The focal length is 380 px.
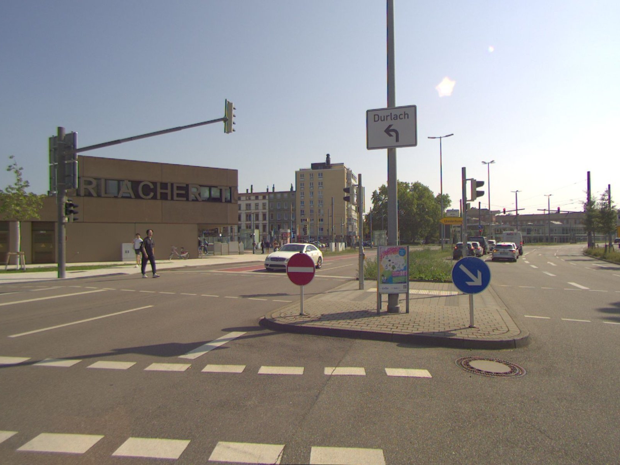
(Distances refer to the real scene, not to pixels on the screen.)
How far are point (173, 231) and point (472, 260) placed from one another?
28.4m

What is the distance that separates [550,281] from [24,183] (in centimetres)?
2517

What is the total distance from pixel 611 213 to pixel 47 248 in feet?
144

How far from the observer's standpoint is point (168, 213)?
30.8m

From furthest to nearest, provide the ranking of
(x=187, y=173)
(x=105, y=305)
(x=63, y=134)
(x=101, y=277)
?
(x=187, y=173) → (x=63, y=134) → (x=101, y=277) → (x=105, y=305)

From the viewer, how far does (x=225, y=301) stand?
30.0ft

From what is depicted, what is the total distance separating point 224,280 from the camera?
13375 mm

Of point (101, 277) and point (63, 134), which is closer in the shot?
point (101, 277)

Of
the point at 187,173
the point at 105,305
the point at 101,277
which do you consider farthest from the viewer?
the point at 187,173

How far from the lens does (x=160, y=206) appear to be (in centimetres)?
3057

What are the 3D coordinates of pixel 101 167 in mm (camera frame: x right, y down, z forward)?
(-15555, -4658, 28422)

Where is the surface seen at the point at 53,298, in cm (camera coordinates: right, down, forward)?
(-620, 153, 920)

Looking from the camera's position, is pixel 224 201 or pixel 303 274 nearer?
pixel 303 274

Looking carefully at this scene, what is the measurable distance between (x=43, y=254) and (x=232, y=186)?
14799mm

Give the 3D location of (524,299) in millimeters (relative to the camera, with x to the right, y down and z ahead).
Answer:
(5439, 1637, 9707)

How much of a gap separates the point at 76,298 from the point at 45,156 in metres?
10.9

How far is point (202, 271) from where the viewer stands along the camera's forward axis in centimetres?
1736

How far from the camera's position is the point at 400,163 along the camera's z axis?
7.36 metres

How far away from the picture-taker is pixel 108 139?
50.1ft

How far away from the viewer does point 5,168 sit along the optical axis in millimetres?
19915

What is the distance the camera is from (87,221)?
91.4ft

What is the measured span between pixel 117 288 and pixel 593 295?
13.4 m

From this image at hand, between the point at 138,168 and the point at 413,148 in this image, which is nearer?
the point at 413,148
